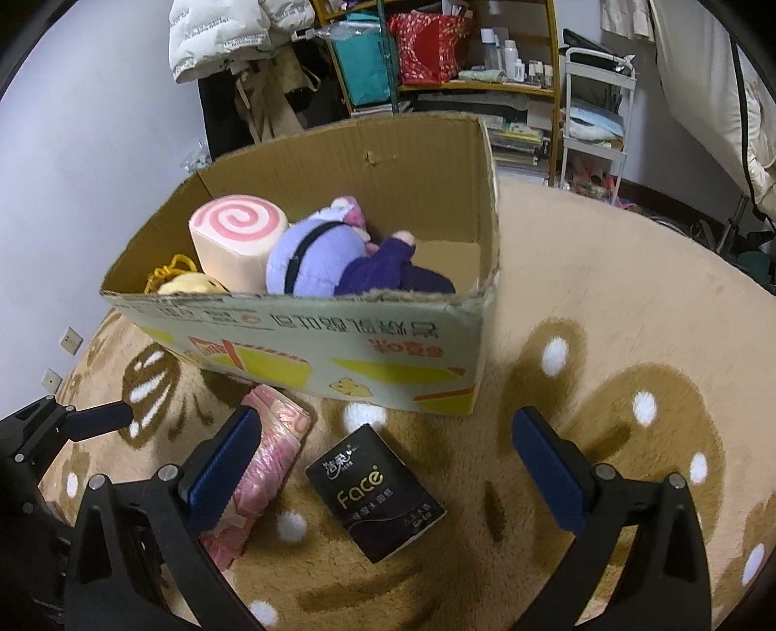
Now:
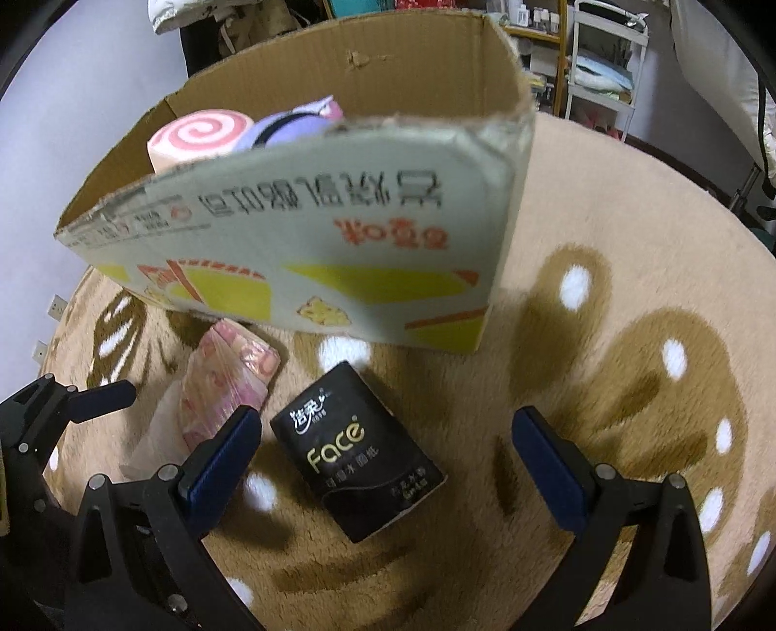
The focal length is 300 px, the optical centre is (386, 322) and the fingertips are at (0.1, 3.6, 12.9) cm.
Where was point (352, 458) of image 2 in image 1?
[373, 497]
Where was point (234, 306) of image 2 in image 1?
[274, 376]
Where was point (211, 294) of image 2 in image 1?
[255, 366]
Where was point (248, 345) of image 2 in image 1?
[285, 408]
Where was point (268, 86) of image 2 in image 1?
[294, 173]
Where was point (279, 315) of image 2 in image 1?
[313, 386]
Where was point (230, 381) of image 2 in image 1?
[270, 436]
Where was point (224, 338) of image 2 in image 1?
[264, 401]
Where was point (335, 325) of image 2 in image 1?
[359, 396]
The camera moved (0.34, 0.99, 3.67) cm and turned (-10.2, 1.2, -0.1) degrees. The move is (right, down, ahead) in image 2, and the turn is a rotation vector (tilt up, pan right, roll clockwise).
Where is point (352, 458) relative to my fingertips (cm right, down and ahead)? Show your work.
Same point in image 1: (373, 497)
Lens distortion: too large to triangulate
Estimated depth ≈ 10.4 cm
Right of the camera ≈ -1.3 cm
Down from the camera ≈ 5.1 cm
Offset = (right, down, depth) − fingertips = (-1.3, 5.1, 10.4) − (0.1, 3.6, 12.9) = (-1.4, 1.5, -2.5) cm
Would closing now pinch that exact spot? maybe
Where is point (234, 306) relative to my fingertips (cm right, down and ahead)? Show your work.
Same point in image 1: (274, 376)
Lens distortion: too large to triangulate
Estimated depth ≈ 13.2 cm
Right of the camera ≈ -7.3 cm
Down from the camera ≈ -0.8 cm
Offset = (right, down, depth) − fingertips = (-7.3, -0.8, 13.2) − (0.1, 3.6, 12.9) = (-7.4, -4.4, 0.3) cm
Would closing now pinch that exact spot? no
